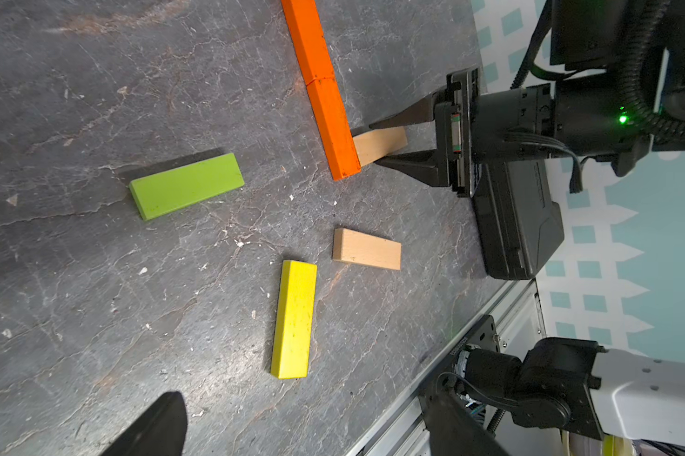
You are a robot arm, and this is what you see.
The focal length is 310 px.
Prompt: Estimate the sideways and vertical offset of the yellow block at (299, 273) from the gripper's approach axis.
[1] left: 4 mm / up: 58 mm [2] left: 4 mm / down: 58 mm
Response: 2

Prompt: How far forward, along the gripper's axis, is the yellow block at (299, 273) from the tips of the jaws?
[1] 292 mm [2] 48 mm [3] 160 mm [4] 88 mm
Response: 3

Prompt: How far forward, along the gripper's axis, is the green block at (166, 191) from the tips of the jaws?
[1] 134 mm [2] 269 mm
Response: 1

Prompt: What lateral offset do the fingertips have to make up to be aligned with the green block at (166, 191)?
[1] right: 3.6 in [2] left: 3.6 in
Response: 2

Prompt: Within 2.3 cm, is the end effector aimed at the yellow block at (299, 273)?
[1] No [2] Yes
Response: 1

